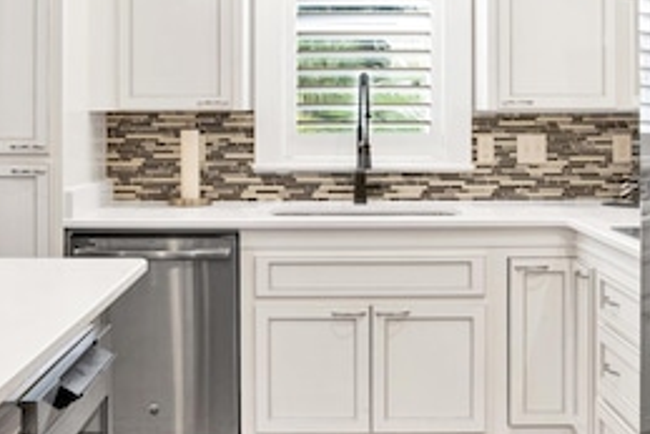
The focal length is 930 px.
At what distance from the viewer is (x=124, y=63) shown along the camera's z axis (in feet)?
12.4

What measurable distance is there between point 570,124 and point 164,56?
1774 mm

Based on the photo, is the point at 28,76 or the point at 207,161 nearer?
the point at 28,76

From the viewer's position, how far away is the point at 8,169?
3.43 m

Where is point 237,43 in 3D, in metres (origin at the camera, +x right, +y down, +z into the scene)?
(-0.36, -0.71, 3.77)

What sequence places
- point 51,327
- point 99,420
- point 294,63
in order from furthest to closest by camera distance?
point 294,63 > point 99,420 > point 51,327

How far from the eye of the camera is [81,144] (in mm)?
3675

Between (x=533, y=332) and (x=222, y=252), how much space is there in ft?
3.85

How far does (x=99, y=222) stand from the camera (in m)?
3.48

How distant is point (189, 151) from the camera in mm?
3952

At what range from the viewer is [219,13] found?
12.3 ft

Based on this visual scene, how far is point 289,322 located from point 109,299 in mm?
1629

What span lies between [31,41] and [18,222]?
0.67m

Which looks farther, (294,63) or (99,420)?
(294,63)

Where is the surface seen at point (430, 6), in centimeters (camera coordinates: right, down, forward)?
(46, -92, 396)

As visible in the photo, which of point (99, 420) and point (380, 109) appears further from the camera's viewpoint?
point (380, 109)

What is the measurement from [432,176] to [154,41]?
133 cm

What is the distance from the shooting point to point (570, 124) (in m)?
4.04

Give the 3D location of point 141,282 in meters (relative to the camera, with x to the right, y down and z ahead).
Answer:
(-0.67, 0.23, 3.48)

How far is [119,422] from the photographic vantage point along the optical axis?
3526mm

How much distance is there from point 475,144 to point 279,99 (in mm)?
876

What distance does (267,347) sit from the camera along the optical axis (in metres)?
3.49

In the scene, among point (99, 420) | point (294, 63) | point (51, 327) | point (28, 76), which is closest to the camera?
point (51, 327)
